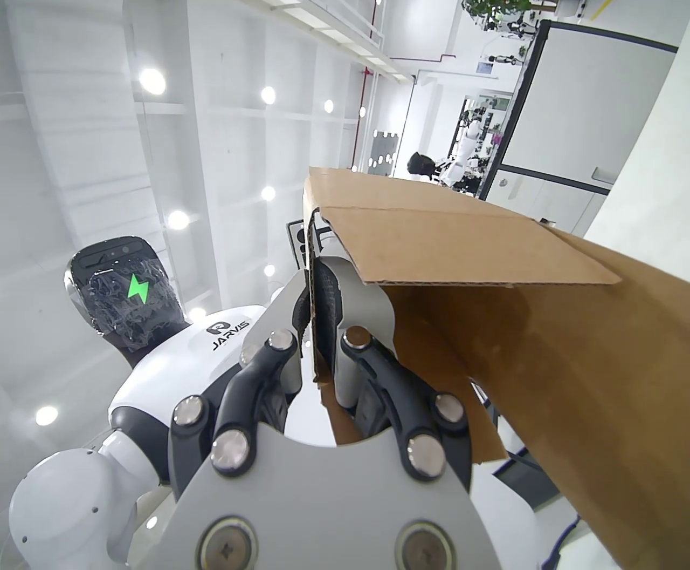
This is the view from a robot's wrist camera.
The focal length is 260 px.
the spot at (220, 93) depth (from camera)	343 cm.
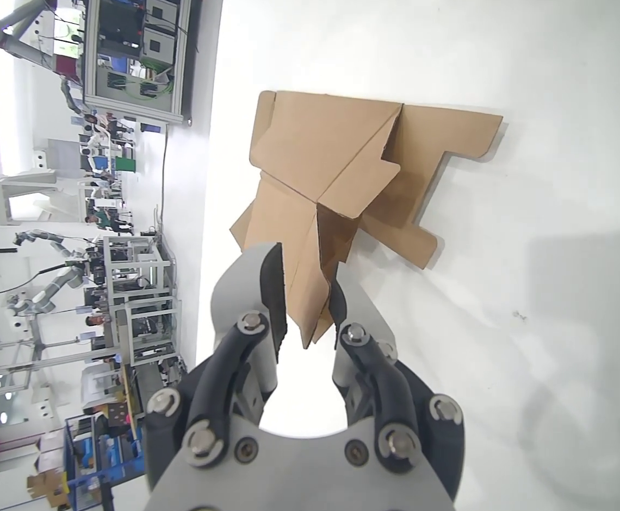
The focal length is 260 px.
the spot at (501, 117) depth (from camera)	12 cm.
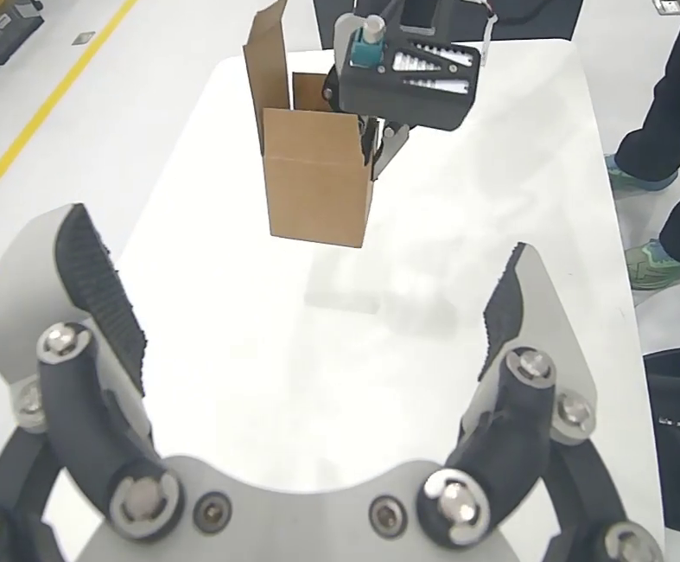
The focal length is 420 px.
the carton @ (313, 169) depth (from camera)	31 cm.
